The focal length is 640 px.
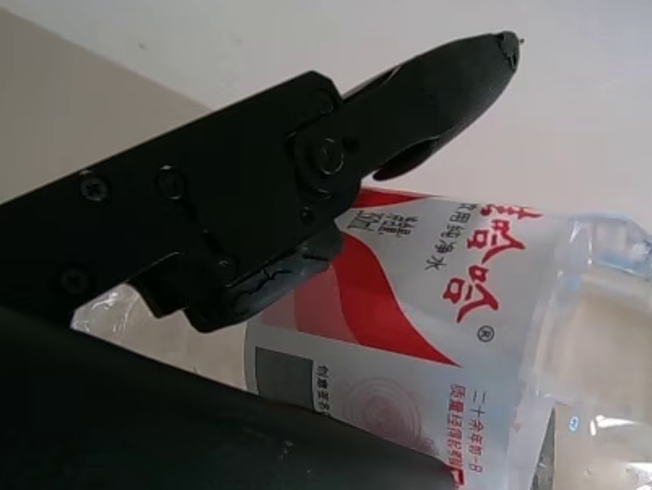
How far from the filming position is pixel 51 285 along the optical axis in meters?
0.074

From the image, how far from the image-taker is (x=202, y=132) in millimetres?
83

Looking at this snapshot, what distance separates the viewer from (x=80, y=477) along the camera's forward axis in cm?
5.5

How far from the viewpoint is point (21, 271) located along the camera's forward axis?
73mm
